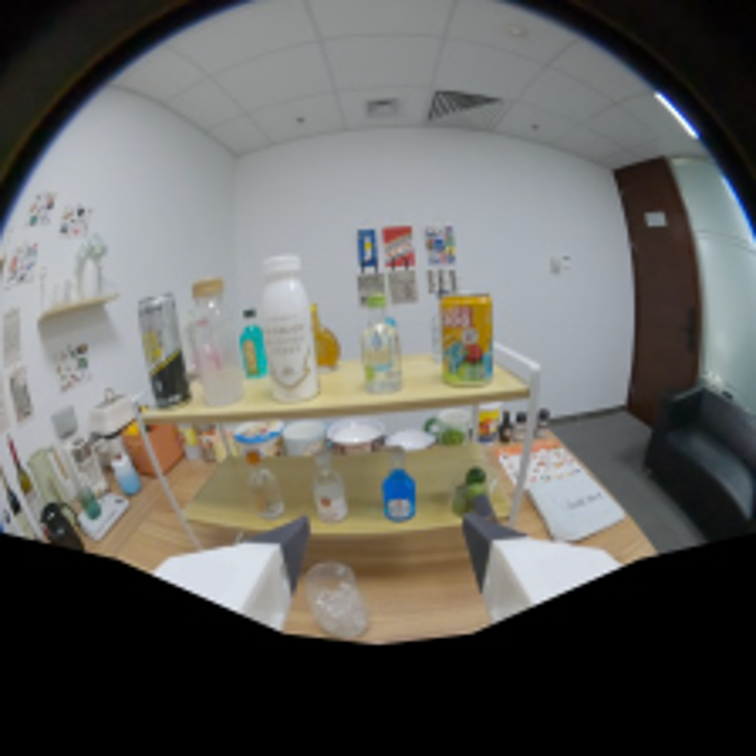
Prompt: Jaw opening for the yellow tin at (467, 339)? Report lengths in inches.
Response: About 1.9 in

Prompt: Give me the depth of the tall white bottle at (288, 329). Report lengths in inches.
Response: About 10.7 in

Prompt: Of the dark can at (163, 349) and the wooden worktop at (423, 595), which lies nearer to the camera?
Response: The dark can

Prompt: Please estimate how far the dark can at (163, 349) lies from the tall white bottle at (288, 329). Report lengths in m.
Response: About 0.170 m

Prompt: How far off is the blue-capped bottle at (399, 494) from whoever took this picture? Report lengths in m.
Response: About 0.326 m

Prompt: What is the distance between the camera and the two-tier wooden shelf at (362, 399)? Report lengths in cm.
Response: About 28.8 cm

